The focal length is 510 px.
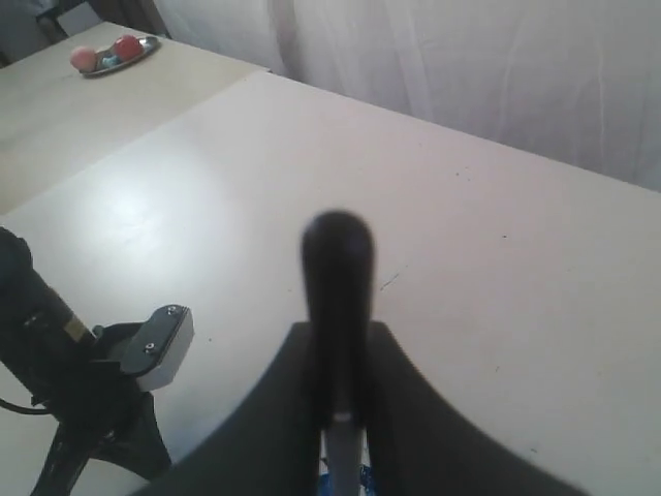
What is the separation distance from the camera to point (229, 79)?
121.7cm

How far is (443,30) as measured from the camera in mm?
810

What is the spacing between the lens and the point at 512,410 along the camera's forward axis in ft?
1.345

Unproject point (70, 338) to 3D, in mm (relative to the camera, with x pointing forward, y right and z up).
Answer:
(382, -193, -83)

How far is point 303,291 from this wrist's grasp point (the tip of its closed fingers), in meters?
0.465

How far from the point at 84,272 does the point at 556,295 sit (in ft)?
2.065

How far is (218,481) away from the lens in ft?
0.208

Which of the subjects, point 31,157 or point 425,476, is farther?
point 31,157

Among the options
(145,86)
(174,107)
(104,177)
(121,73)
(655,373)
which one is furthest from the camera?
(121,73)

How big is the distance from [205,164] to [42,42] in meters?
2.685

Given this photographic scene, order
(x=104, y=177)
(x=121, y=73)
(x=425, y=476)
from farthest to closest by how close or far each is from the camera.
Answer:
1. (x=121, y=73)
2. (x=104, y=177)
3. (x=425, y=476)

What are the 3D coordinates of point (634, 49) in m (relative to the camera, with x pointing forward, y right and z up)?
(0.572, 0.340, 0.198)

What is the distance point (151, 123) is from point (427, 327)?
34.52 inches

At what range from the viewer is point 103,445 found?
0.398m

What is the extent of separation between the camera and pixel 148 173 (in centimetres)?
94.7

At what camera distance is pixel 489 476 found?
61mm

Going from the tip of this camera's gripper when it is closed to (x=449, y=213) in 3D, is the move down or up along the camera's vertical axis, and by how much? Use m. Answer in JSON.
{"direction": "up", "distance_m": 0.050}

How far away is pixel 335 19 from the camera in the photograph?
3.451ft

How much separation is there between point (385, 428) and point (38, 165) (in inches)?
49.64

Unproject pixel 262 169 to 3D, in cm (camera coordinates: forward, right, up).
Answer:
(82.8, -10.9, 9.3)

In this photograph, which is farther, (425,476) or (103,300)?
(103,300)

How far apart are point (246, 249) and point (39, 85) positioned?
1456mm

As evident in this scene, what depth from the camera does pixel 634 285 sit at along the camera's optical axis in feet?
1.527

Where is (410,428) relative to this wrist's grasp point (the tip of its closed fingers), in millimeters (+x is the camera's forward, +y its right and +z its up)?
(-45, 10, 4)

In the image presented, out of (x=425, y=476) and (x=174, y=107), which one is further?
(x=174, y=107)

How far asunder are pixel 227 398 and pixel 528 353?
28.3 centimetres

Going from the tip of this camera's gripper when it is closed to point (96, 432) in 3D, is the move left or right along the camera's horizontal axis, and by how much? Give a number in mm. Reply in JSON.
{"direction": "left", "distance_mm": 177}
